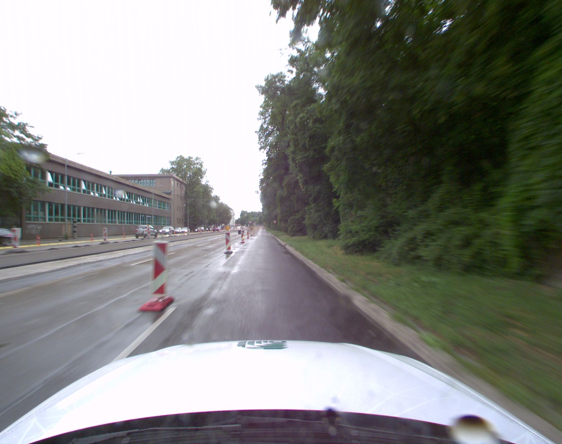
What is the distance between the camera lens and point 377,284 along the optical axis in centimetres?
688

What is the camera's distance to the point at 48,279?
8.46 meters

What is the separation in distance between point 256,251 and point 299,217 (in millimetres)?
20750

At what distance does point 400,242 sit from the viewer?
9.93 metres

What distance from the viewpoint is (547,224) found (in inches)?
252

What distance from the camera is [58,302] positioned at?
19.0 ft

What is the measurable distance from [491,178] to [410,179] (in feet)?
9.82

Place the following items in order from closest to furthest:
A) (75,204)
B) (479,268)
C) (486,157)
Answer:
(479,268)
(486,157)
(75,204)

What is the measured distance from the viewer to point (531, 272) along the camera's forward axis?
6.82 meters

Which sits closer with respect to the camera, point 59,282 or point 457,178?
point 59,282

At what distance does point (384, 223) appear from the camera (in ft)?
43.4

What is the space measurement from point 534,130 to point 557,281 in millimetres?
2961

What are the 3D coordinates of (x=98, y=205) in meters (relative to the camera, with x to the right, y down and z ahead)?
(-29.72, -2.70, 46.72)

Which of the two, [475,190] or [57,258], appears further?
[57,258]

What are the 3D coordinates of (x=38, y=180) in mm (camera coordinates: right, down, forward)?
(-29056, -4892, 33939)

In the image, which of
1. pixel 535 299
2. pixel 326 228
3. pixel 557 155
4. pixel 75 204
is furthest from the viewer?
pixel 75 204

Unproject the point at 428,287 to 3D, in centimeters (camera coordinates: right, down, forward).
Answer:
(295, 131, 638)

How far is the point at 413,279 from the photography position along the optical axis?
715 centimetres

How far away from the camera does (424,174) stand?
11.6 m

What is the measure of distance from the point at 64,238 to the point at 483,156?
148 feet

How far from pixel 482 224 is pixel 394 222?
17.7 feet

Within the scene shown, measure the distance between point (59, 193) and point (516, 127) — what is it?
1799 inches

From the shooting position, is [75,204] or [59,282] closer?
[59,282]
